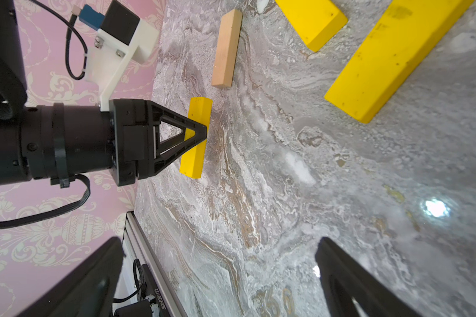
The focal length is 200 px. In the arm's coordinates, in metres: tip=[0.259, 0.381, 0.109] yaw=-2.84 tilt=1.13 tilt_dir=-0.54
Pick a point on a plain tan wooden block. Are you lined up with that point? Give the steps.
Plain tan wooden block: pixel (229, 30)
Going straight down, the gripper lands at: (323, 231)
Offset right in the picture ≈ -0.076 m
Offset up in the picture ≈ 0.210 m
Picture right, in the arm's axes = (cos(yaw), sin(yaw)) = (cos(-2.84), sin(-2.84)) = (-0.955, -0.297)
Picture up, in the arm's axes = (-sin(yaw), cos(yaw)) = (0.297, -0.955)
Move = offset right · picture right + offset up · picture up = -0.076 · (-0.955, -0.297) + 0.210 · (0.297, -0.955) = (0.135, -0.178) m
Goal = tip + move = (0.259, 0.381) + (0.135, -0.178) = (0.394, 0.203) m
Length of the move = √(0.135² + (-0.178)²) = 0.223 m
Lined up (within 0.02 m)? 0.223 ≥ 0.02, so no
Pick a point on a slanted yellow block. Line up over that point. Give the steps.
Slanted yellow block: pixel (313, 14)
Going straight down, the gripper lands at: (323, 231)
Offset right in the picture ≈ 0.023 m, after correcting for the viewing angle (in raw pixels, the point is left of the landing spot)
Offset up in the picture ≈ 0.156 m
Picture right, in the arm's axes = (cos(yaw), sin(yaw)) = (cos(-2.84), sin(-2.84)) = (-0.955, -0.297)
Picture up, in the arm's axes = (-sin(yaw), cos(yaw)) = (0.297, -0.955)
Move = offset right · picture right + offset up · picture up = 0.023 · (-0.955, -0.297) + 0.156 · (0.297, -0.955) = (0.024, -0.156) m
Goal = tip + move = (0.259, 0.381) + (0.024, -0.156) = (0.283, 0.225) m
Length of the move = √(0.024² + (-0.156)²) = 0.158 m
Lined up already (within 0.02 m)? 0.158 ≥ 0.02, so no
